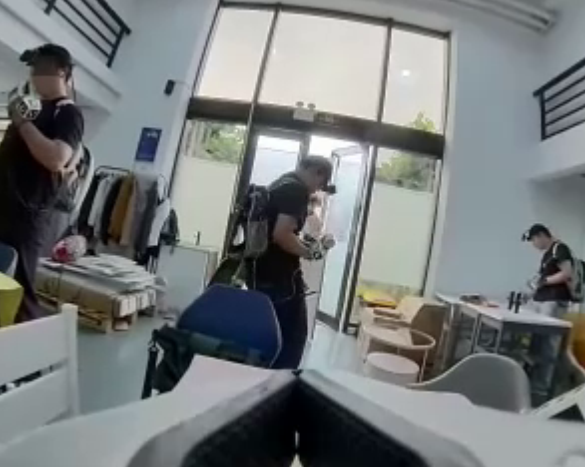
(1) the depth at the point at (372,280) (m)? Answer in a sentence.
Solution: The point at (372,280) sits 3.753 m from the camera.
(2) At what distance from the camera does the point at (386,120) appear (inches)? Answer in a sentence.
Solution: In camera coordinates, the point at (386,120) has a depth of 148.3 in.
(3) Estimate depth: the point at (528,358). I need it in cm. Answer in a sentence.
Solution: From where the picture was taken, the point at (528,358) is about 217.5 cm away.
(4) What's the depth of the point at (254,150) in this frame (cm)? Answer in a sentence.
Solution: The depth of the point at (254,150) is 383.7 cm.
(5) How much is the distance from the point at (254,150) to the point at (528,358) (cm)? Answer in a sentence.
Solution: Going straight from the point at (254,150) to the point at (528,358) covers 380.0 cm.
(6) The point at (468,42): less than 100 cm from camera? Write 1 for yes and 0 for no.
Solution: 0
